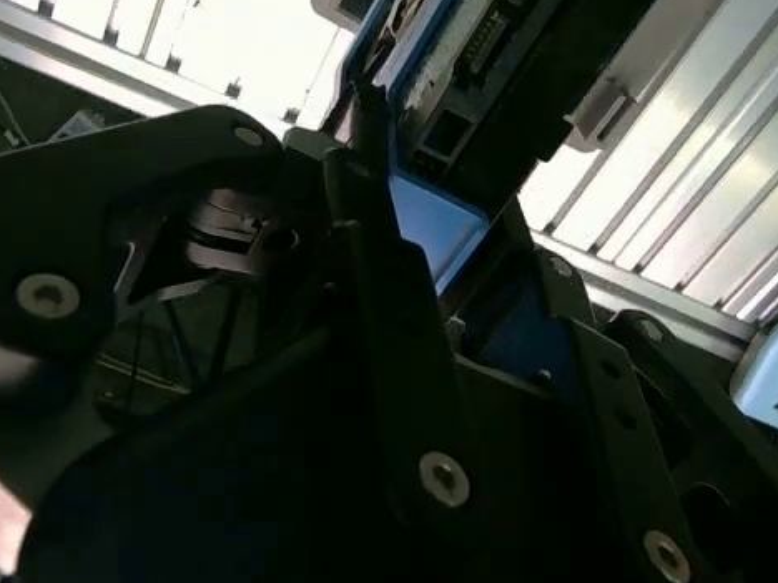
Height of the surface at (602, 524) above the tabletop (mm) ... 353
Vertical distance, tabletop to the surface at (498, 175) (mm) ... 292
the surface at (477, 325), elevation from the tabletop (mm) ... 297
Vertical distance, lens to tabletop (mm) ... 397
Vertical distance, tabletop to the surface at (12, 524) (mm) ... 362
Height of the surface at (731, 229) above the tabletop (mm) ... 0
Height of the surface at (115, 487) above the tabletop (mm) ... 360
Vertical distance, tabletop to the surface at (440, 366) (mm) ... 340
